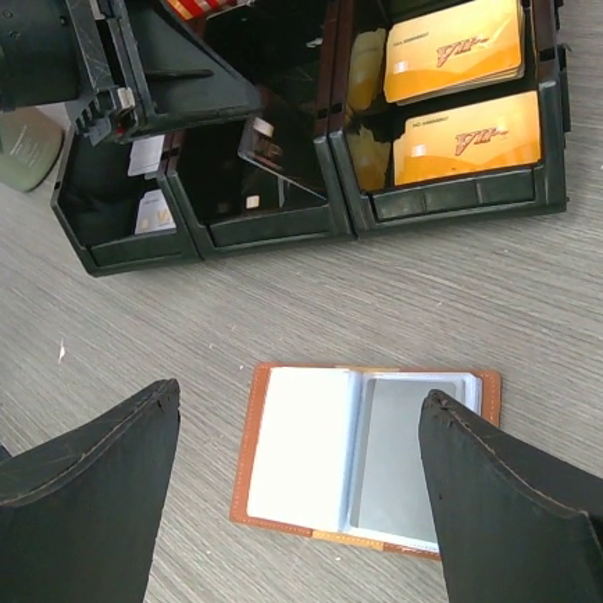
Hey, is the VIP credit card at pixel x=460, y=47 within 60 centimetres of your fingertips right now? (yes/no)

Yes

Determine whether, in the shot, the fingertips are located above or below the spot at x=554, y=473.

Above

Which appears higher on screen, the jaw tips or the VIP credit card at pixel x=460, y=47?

The VIP credit card at pixel x=460, y=47

